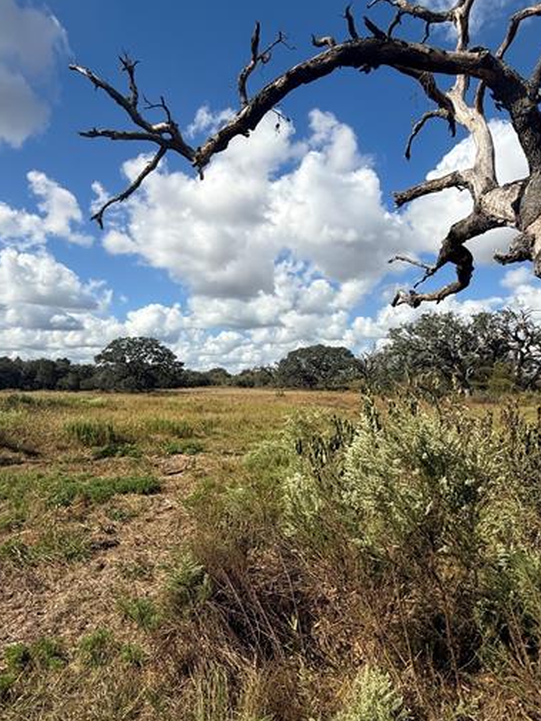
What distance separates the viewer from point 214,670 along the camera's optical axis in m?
3.31

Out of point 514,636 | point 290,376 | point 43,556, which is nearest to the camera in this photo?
point 514,636

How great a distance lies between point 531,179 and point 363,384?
1.93 meters

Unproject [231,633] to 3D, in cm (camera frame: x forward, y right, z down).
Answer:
(366, -29, 204)

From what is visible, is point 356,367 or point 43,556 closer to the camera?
point 356,367

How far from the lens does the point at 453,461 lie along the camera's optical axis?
9.76 feet

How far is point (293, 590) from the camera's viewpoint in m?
4.01

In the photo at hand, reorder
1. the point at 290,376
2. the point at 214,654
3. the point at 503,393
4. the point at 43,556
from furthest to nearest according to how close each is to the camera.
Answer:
the point at 290,376, the point at 43,556, the point at 503,393, the point at 214,654

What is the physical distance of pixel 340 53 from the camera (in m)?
2.96

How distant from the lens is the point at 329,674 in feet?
11.0

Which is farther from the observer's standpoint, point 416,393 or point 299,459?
point 299,459

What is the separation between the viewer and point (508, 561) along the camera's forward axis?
2879 mm

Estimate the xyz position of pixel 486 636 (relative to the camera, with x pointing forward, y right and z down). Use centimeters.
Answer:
(287, 127, 163)

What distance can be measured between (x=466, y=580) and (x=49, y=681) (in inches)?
122

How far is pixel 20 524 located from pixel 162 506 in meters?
2.13

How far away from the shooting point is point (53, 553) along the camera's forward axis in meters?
6.14

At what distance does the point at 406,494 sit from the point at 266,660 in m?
1.60

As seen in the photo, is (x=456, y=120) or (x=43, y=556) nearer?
(x=456, y=120)

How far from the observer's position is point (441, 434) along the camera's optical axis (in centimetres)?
305

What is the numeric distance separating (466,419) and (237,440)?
1229 cm

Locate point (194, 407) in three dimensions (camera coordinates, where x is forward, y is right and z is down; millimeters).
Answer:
(27890, -4292, 2732)

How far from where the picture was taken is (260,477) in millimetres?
7104

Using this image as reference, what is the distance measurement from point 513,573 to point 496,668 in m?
0.56
